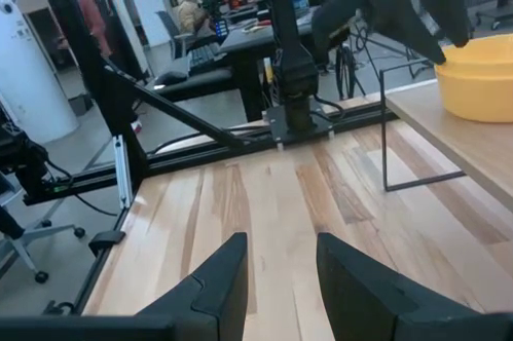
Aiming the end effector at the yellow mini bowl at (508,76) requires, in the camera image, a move up.
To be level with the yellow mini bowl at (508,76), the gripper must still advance 191 mm.
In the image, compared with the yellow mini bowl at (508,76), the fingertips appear lower.
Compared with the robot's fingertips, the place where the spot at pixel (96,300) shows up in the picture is lower.
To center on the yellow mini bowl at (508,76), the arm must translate right.
